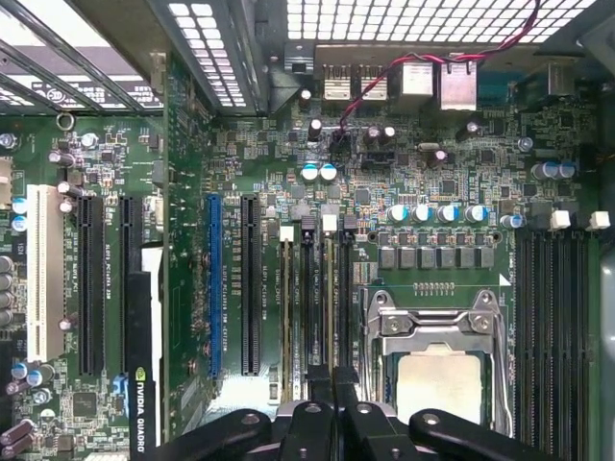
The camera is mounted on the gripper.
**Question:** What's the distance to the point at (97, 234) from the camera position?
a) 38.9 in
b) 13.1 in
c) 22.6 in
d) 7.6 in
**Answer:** d

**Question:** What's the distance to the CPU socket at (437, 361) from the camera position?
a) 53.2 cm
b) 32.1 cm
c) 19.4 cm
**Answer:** c

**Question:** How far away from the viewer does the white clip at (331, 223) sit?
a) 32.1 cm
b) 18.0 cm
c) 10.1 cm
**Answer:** b

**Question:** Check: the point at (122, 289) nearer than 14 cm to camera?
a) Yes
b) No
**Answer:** b

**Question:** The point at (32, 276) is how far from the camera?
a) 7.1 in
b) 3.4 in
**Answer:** a

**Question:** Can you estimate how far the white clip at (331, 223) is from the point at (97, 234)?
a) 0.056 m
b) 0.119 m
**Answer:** b

